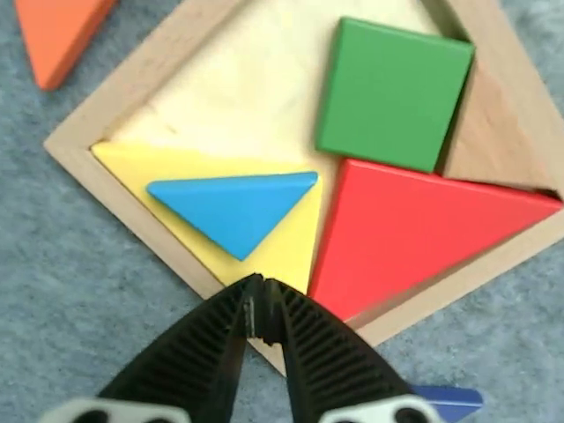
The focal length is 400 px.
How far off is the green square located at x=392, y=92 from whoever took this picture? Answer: 0.105 metres
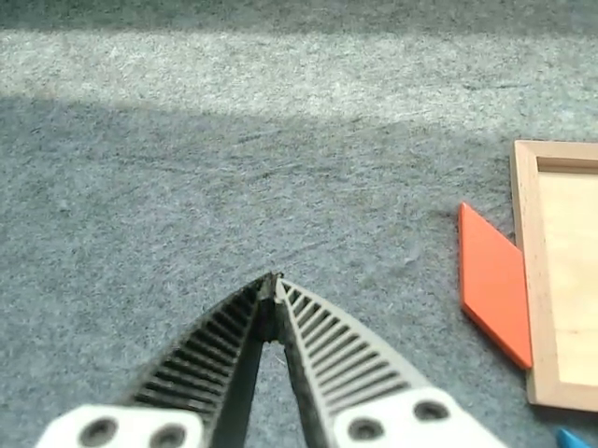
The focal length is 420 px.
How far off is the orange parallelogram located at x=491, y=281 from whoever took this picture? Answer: 0.178 metres
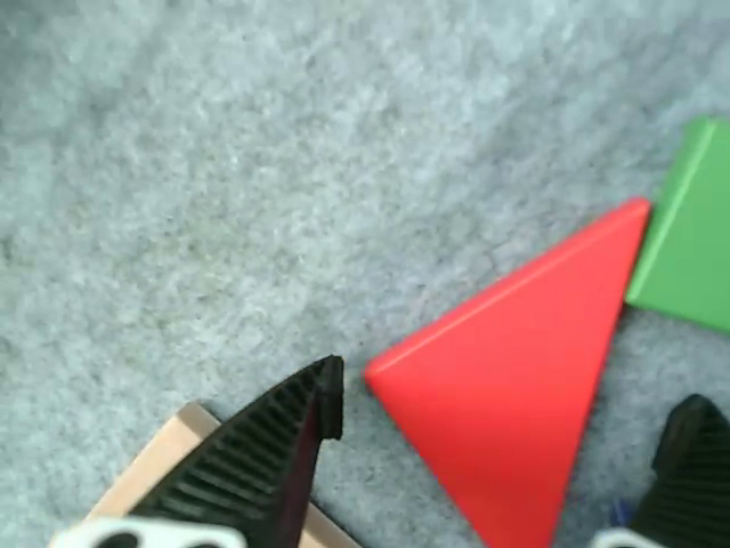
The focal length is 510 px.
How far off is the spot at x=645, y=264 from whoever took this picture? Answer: 0.097 metres
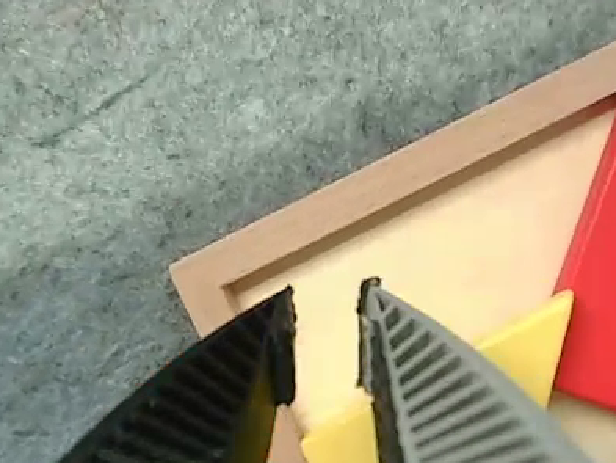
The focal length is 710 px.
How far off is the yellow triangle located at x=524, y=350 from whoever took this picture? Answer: 0.141 metres
